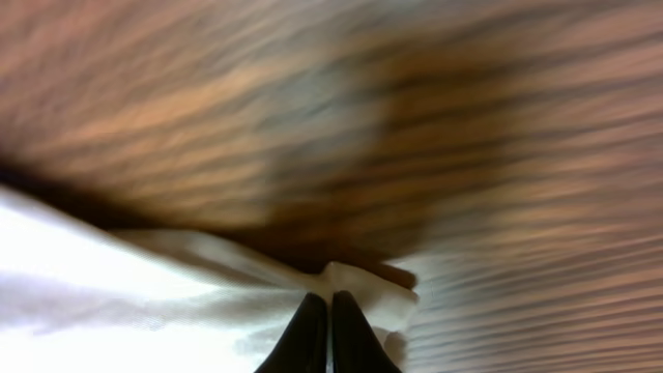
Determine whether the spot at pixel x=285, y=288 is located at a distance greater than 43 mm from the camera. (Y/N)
Y
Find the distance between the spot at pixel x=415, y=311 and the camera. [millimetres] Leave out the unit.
105
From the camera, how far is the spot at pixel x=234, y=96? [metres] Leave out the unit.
0.089
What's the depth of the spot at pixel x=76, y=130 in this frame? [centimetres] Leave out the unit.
10.0
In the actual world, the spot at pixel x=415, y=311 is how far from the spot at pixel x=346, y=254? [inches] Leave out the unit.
1.1
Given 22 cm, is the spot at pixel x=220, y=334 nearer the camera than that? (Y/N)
Y
